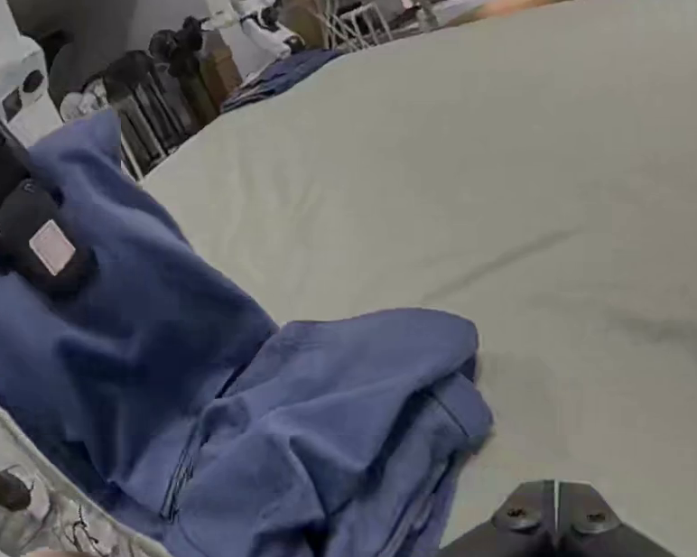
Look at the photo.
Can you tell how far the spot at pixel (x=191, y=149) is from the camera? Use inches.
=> about 46.0 inches
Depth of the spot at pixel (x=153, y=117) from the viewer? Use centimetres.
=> about 495.6 centimetres
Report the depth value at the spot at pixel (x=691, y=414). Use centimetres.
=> about 17.5 centimetres
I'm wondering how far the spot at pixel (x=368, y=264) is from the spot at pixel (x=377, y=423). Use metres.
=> about 0.197 metres
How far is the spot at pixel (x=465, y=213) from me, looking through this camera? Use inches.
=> about 15.3 inches
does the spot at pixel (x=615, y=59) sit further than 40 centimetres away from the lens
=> yep
